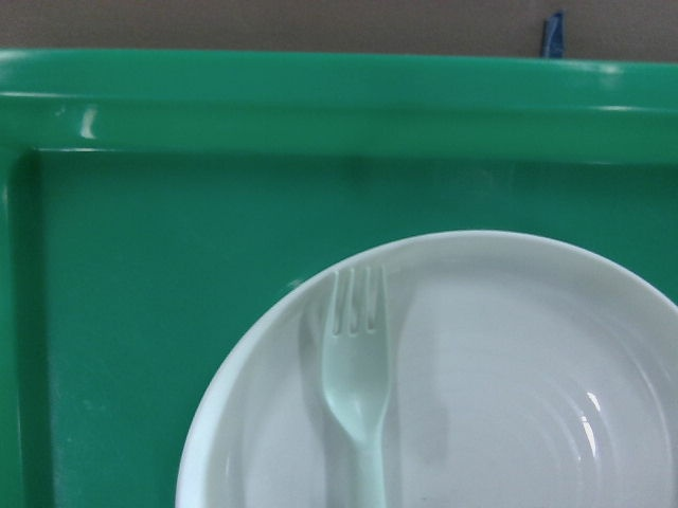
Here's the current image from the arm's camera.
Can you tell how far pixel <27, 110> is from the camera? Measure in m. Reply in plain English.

Along the camera's viewing axis, pixel <27, 110> is 0.141 m out.

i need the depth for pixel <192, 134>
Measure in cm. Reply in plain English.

Pixel <192, 134> lies at roughly 15.4 cm from the camera.

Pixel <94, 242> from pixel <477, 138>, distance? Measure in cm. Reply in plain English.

The distance from pixel <94, 242> to pixel <477, 138> is 13.1 cm.

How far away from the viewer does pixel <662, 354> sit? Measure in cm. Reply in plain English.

From the lens, pixel <662, 354> is about 16.4 cm away.

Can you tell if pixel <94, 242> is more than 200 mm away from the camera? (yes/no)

No

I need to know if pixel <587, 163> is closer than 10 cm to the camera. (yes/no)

No

